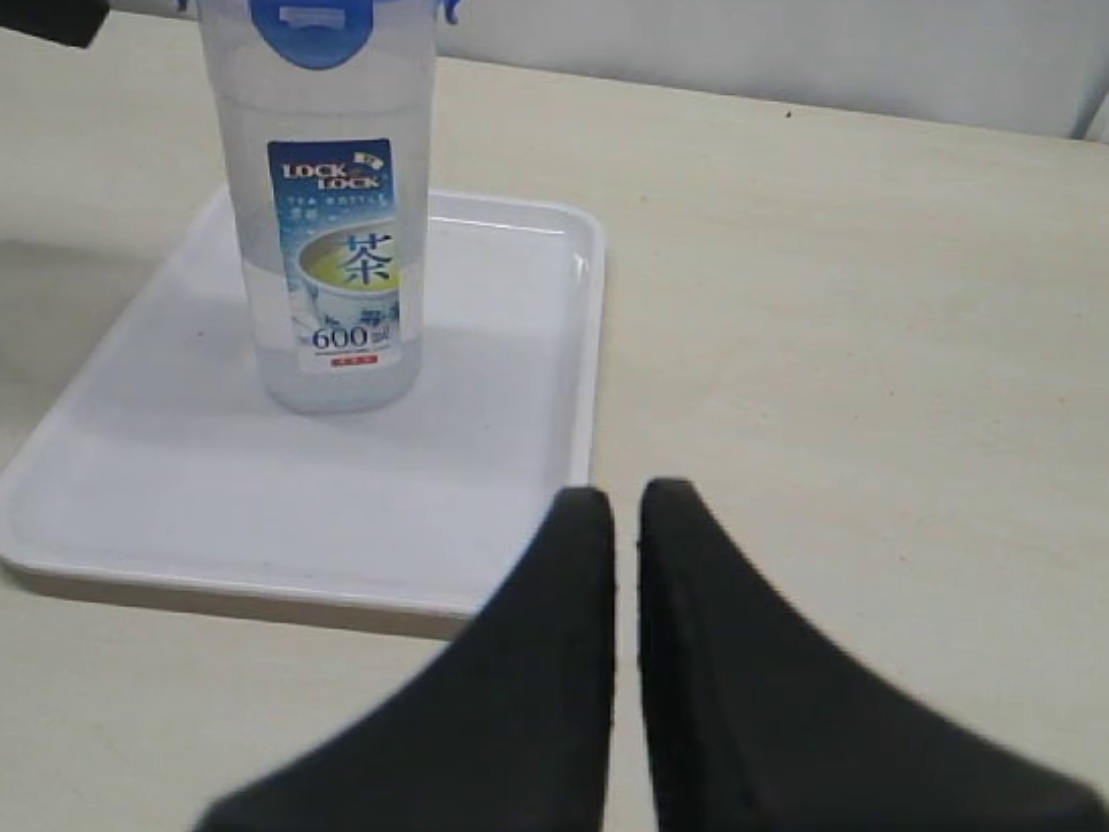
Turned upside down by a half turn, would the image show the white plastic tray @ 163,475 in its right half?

yes

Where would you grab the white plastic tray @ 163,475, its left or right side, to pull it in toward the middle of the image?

right

